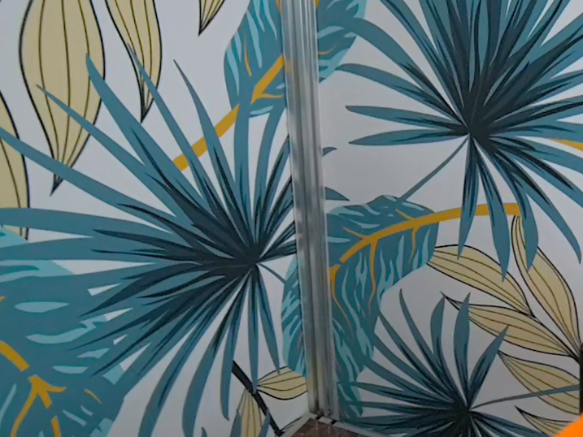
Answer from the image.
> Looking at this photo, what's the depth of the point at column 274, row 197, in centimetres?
85.8 centimetres.
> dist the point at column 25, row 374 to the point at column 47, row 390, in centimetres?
2.8 centimetres.
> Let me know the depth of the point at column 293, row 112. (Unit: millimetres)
860 millimetres.
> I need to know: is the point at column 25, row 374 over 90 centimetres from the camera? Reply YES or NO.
NO.
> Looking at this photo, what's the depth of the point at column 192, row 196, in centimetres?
75.0 centimetres.
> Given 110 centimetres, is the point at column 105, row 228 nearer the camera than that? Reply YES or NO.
YES.
